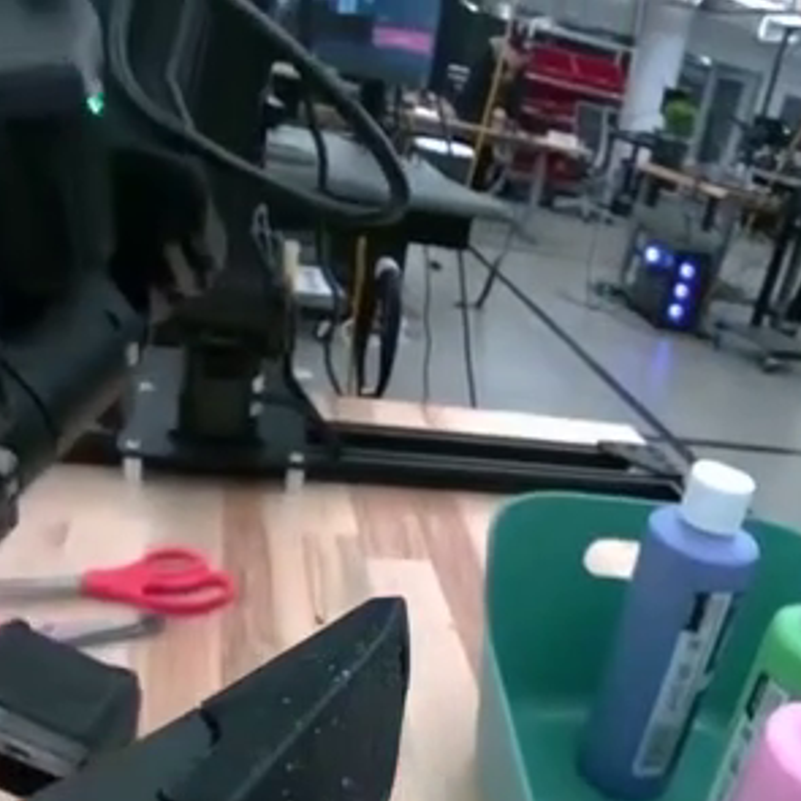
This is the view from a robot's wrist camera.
(1) Is the blue bottle @ (691, 576) wider than 8.6 centimetres across?
Solution: no
(2) answer left or right: which way must the blue bottle @ (691, 576) move to be horizontally centred in the image?
Solution: left
